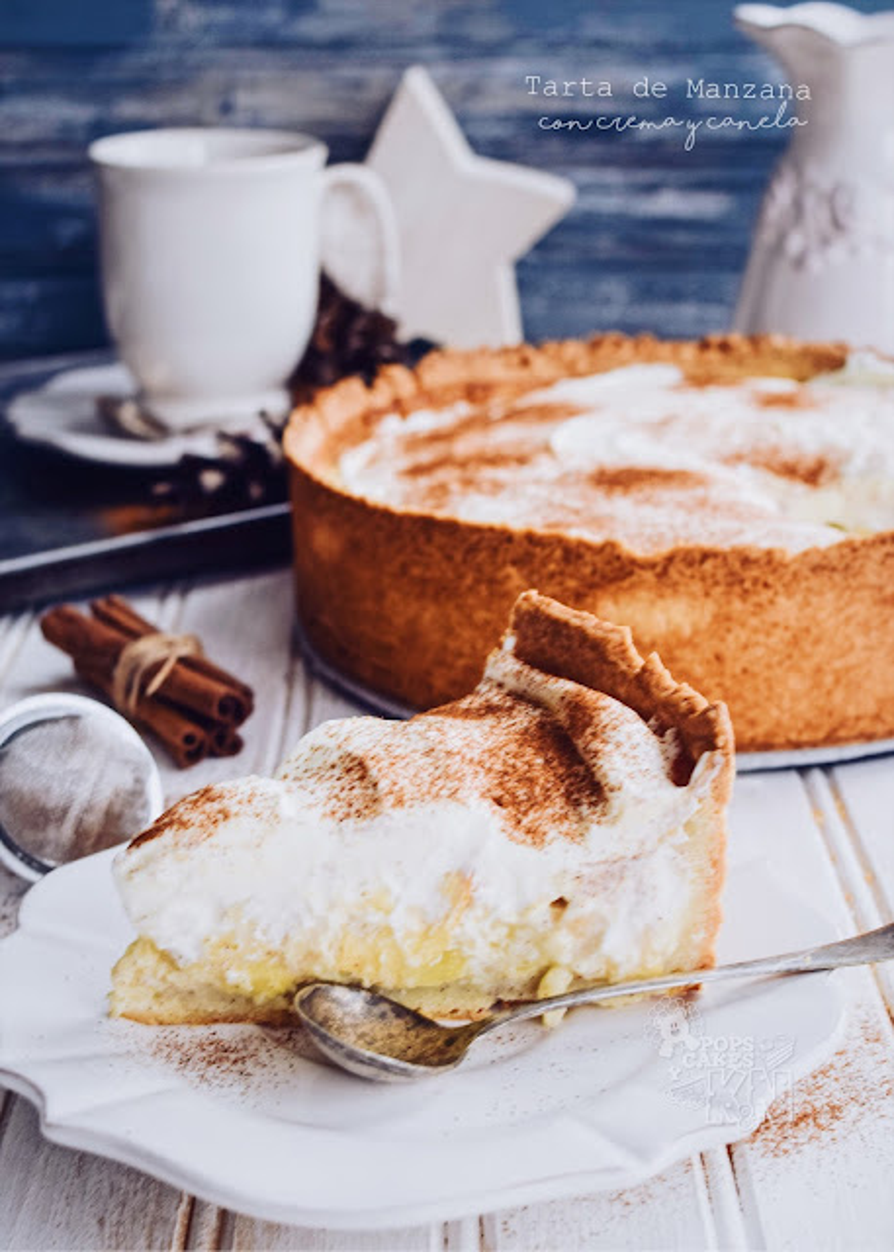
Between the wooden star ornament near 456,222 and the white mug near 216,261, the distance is 221 millimetres.
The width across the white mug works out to 101 millimetres.
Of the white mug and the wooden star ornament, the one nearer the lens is the white mug.
